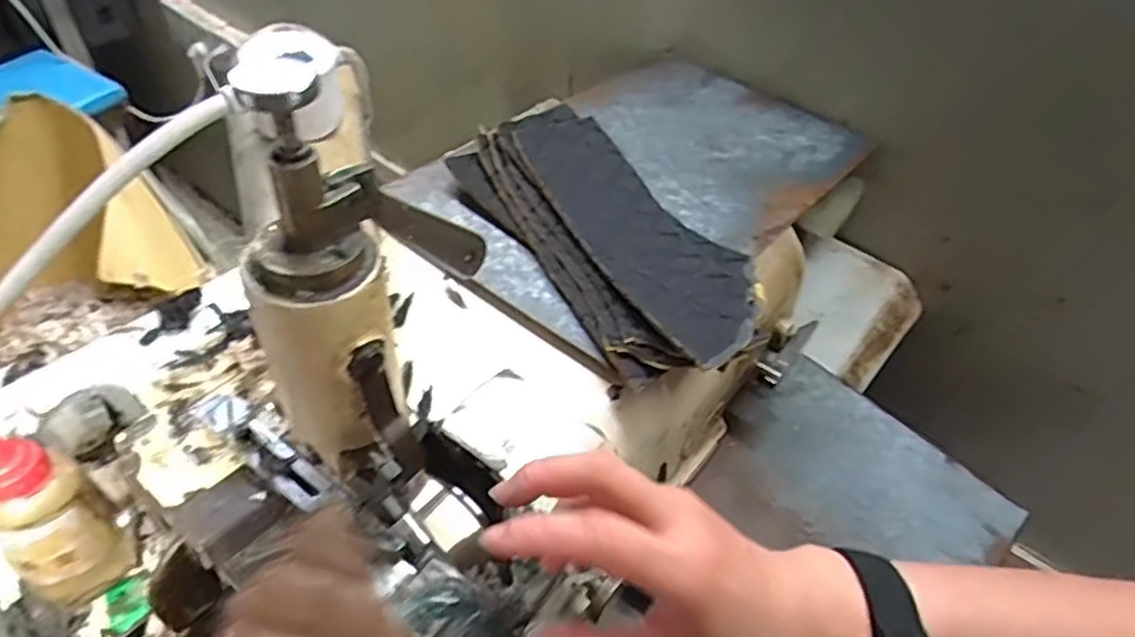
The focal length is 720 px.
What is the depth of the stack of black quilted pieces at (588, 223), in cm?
50.0
